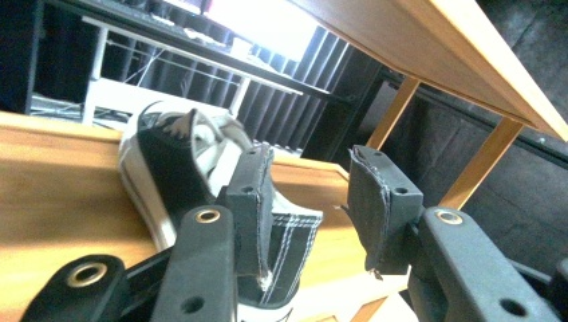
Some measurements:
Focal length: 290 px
Operator: Find the distance between the spot at pixel <219, 97> and the camera.
[A] 342cm
[B] 203cm
Robot: [B]
Operator: depth from camera for the spot at pixel <118, 55>
[A] 39cm
[B] 163cm
[C] 80cm
[D] 19cm
Robot: [B]
Operator: Can you see whether the spot at pixel <48, 269> or the spot at pixel <523, 184> is farther from the camera?
[A] the spot at pixel <48, 269>
[B] the spot at pixel <523, 184>
Robot: [B]
Operator: For this photo, is the spot at pixel <529, 204> or the spot at pixel <219, 77> closer to the camera?
[A] the spot at pixel <219, 77>
[B] the spot at pixel <529, 204>
Robot: [B]
